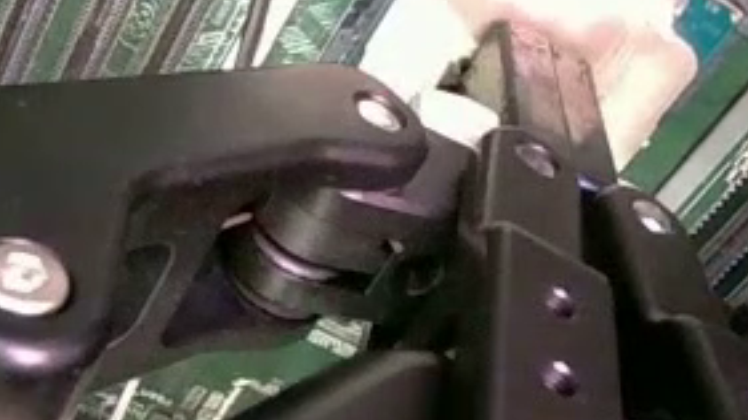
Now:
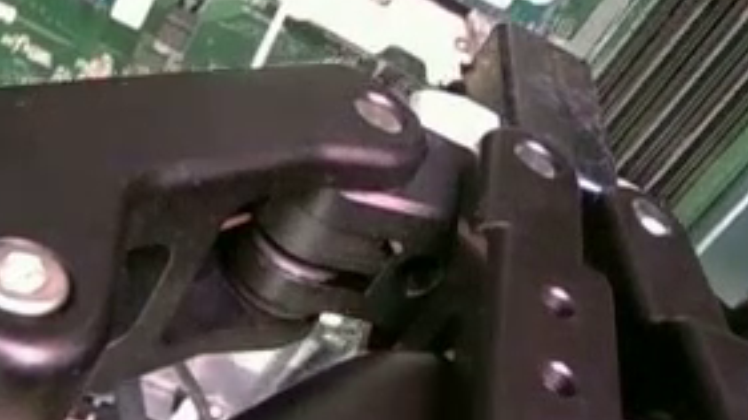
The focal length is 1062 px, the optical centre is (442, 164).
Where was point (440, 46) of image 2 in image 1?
hidden
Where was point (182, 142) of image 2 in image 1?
on the gripper
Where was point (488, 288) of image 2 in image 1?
on the gripper
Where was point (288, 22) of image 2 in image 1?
hidden
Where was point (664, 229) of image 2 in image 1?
on the gripper
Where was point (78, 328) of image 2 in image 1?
on the gripper
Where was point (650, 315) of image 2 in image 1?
on the gripper
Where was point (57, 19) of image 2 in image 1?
out of view
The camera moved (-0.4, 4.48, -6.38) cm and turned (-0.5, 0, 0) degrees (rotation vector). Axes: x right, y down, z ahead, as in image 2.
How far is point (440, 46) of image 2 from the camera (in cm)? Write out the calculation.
Match in image 1: hidden, so can't triangulate
Depth ≈ 24.0 cm
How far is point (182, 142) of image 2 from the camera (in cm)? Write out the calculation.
Match in image 1: it moves with the camera, so can't triangulate
Depth ≈ 9.2 cm
